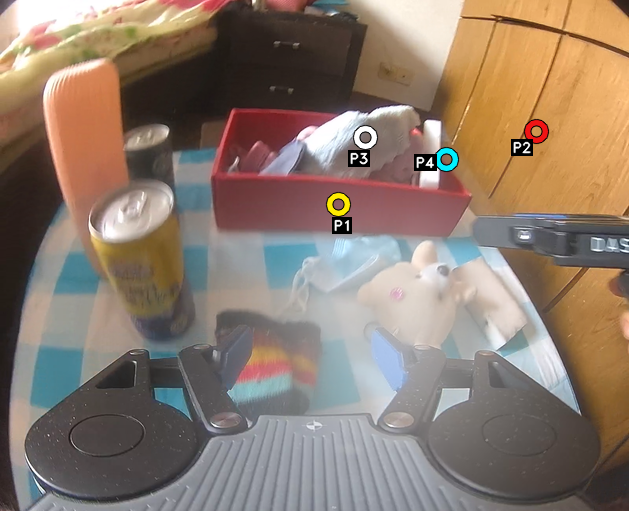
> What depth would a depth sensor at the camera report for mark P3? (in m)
Approximately 0.264 m.
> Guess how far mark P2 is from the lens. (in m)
Mark P2 sits about 0.520 m away.
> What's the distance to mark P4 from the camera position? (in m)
It's roughly 1.075 m from the lens.
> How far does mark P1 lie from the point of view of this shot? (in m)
Close to 0.286 m.
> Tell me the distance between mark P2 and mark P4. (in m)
Around 0.565 m, point to point.
